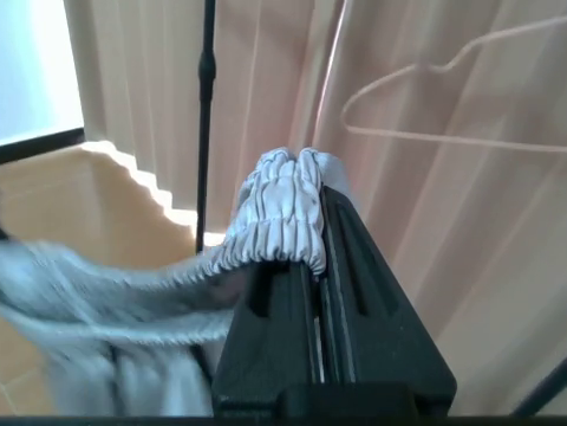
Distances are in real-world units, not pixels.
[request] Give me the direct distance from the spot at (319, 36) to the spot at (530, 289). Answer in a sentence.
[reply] It's about 27.7 inches.
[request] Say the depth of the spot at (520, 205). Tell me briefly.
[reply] 29.7 inches from the camera.
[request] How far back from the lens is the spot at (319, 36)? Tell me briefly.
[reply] 32.1 inches.
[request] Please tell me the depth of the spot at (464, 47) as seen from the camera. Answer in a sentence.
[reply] It's about 26.9 inches away.
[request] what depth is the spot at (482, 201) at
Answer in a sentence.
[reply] I'd say 31.2 inches.
